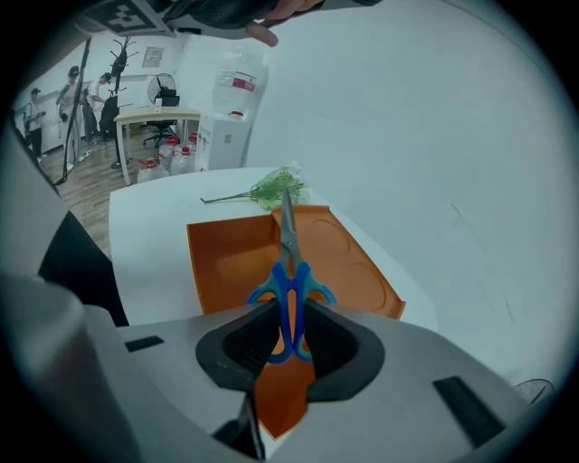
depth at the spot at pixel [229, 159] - 32.4 inches
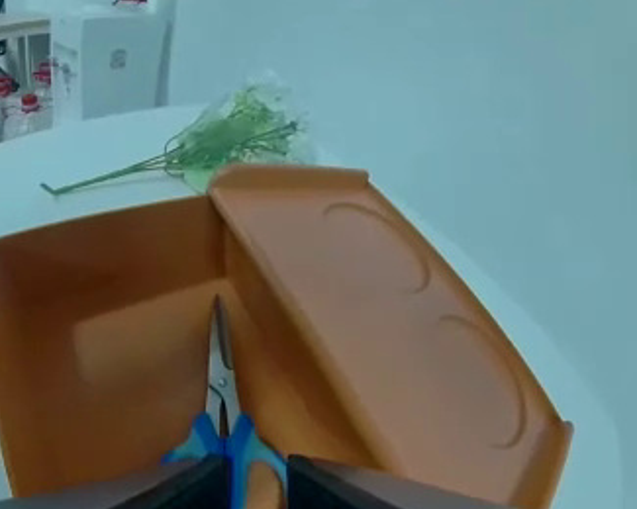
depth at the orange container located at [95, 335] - 4.7 inches
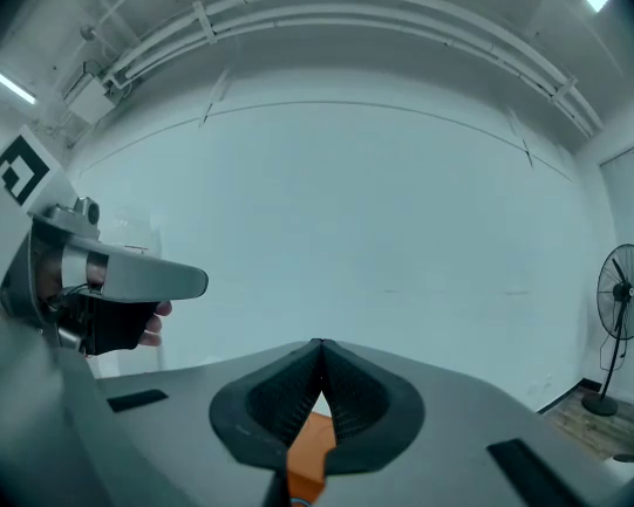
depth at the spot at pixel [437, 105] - 33.0 inches
